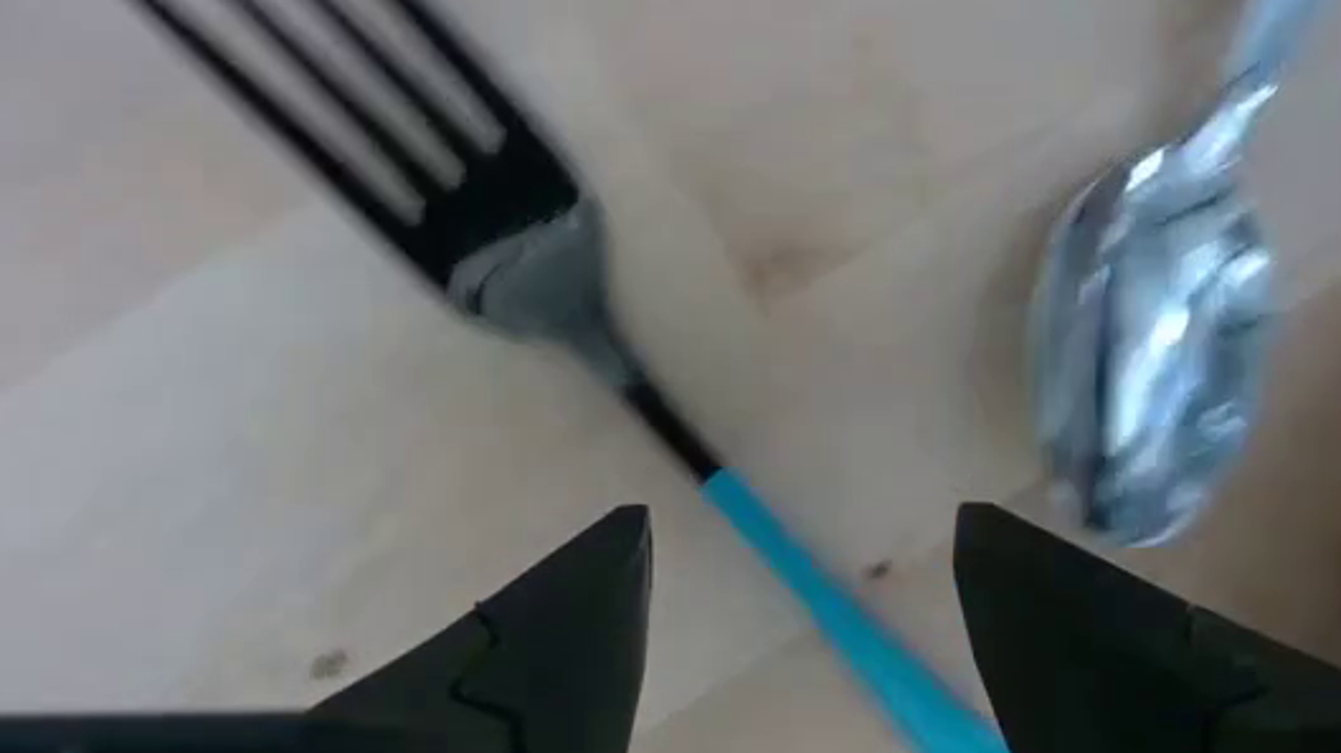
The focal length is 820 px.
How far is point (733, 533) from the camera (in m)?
0.123
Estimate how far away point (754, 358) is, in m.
0.119
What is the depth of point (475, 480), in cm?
11.6
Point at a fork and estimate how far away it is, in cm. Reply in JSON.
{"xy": [465, 181], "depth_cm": 10.9}
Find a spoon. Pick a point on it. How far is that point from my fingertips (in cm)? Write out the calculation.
Where the fingertips would meet: pixel (812, 547), depth ≈ 11.0 cm
Spoon: pixel (1154, 371), depth ≈ 11.4 cm
Forward = object depth - fingertip depth = 11.4 - 11.0 = 0.4 cm
Right of the fingertips ≈ 4.8 cm
Down from the fingertips ≈ -2.4 cm
Straight-line distance = √(forward² + right² + down²) = √(0.4² + 4.8² + (-2.4)²) = 5.4 cm
